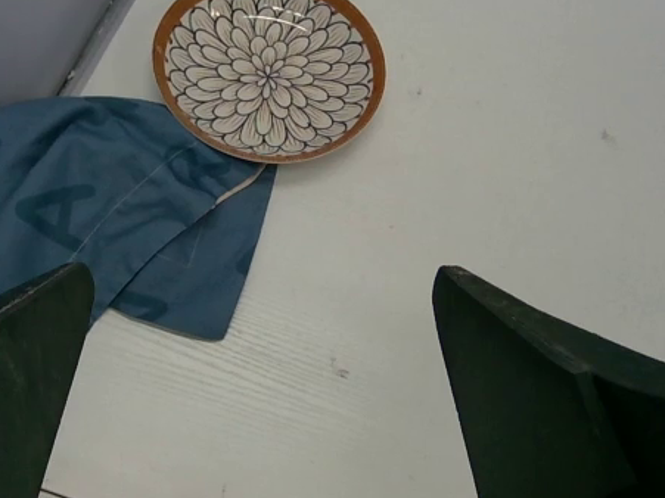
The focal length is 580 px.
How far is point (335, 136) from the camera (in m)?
0.492
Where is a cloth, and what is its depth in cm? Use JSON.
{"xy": [99, 183], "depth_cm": 42.0}
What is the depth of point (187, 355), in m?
0.426
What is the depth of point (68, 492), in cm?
38.1
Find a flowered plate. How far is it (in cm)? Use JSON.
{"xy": [269, 65], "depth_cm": 53.2}
